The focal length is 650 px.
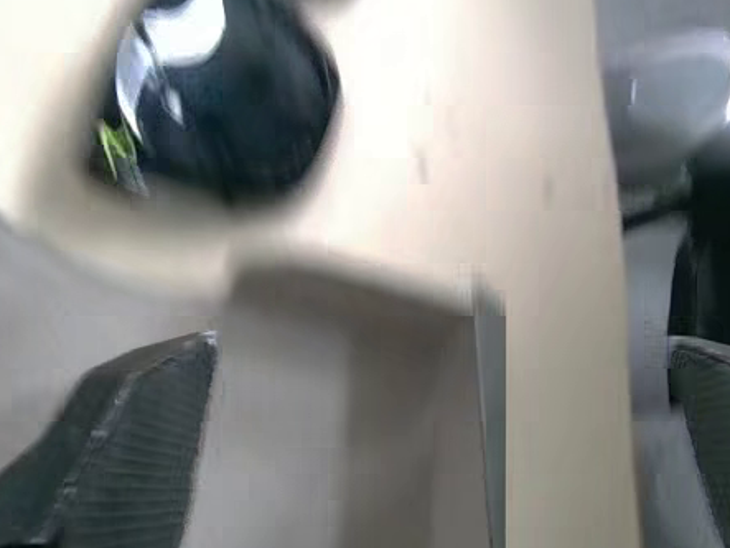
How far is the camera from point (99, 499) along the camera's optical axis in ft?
0.216

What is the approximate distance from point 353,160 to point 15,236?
83mm

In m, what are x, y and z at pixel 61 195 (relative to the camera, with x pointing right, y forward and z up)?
(-0.069, 0.148, 0.018)

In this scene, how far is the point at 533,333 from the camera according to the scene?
0.168 metres

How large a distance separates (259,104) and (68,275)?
6.2 cm

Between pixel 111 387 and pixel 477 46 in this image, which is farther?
pixel 477 46

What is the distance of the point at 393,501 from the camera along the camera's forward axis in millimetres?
139

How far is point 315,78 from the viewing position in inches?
6.85

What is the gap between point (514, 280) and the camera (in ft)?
0.569

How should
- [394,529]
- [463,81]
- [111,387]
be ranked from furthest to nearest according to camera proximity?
[463,81], [394,529], [111,387]

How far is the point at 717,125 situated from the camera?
1.216 ft

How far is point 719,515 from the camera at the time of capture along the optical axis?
0.283 ft

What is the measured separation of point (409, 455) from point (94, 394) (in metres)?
0.085

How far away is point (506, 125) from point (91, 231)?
0.120 m

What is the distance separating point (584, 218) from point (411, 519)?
0.103 meters

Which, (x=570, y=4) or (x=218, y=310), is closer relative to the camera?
(x=218, y=310)

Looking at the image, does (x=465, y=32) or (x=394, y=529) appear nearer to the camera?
(x=394, y=529)

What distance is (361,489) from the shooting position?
0.138 metres

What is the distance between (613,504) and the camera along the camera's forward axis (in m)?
0.155

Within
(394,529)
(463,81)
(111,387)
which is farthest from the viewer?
(463,81)

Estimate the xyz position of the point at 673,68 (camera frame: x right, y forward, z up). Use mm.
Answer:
(196, 403, 131)

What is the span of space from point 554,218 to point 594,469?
2.81 inches

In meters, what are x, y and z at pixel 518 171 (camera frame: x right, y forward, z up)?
(0.045, 0.189, 0.030)
